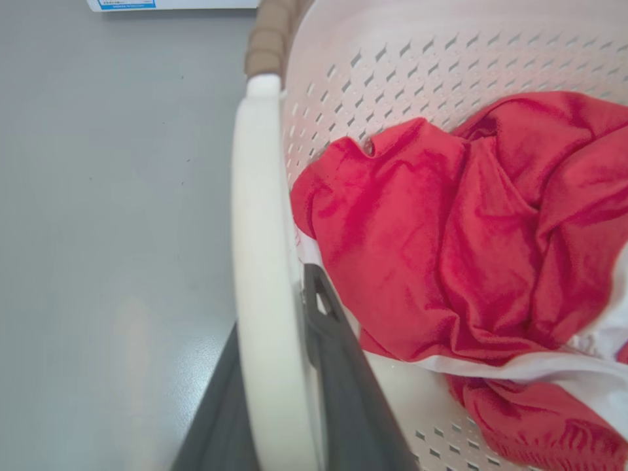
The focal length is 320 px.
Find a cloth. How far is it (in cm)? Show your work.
Pixel: (494, 249)
Edges: (475, 421), (490, 105)
Span in the image = √((490 - 475)² + (421 - 105)²) = 316 px
True span ≈ 18.8 cm
Distance = focal length × true span / span in the image = 320 × 18.8 / 316 = 19.0 cm
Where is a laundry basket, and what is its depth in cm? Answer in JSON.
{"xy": [360, 64], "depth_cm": 16.0}
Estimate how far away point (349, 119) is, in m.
0.185
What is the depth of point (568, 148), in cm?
18.1
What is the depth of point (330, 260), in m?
0.191
